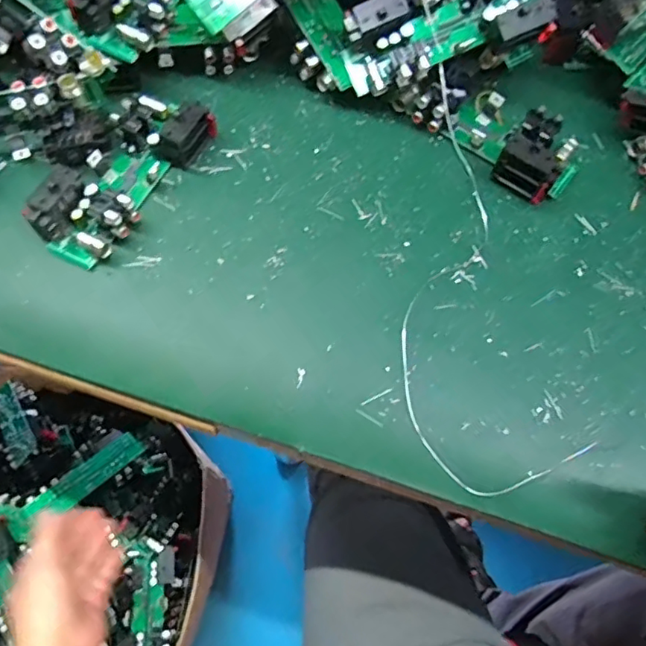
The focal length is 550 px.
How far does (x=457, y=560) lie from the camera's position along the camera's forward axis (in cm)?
54.3

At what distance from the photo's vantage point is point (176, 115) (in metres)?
0.369

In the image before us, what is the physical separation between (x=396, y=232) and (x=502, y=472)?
6.65 inches

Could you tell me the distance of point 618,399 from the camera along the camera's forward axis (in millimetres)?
343

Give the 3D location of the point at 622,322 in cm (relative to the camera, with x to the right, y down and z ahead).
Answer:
(19.5, -0.1, 36.5)

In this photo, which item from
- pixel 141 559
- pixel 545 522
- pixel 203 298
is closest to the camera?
pixel 545 522

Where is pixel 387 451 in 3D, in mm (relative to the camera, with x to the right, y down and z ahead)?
(36, 73, 314)

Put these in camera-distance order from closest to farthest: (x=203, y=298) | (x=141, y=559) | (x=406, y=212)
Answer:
(x=203, y=298), (x=406, y=212), (x=141, y=559)

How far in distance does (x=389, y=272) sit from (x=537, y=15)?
7.95 inches

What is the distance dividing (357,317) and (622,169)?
238 millimetres

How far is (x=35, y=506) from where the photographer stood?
608 millimetres

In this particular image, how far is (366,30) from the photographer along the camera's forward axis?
0.377 m

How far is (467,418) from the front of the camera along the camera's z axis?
0.330 metres

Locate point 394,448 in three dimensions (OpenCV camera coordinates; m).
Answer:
(0.040, 0.072, 0.316)

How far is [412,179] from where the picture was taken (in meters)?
0.399

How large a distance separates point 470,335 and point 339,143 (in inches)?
6.78

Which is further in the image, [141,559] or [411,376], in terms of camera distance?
[141,559]

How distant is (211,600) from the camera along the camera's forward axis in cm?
90.6

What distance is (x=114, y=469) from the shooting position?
2.158 feet

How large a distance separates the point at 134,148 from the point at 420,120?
0.689 ft

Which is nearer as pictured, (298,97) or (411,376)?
(411,376)

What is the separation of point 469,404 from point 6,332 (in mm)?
285

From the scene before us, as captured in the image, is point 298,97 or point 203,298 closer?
point 203,298
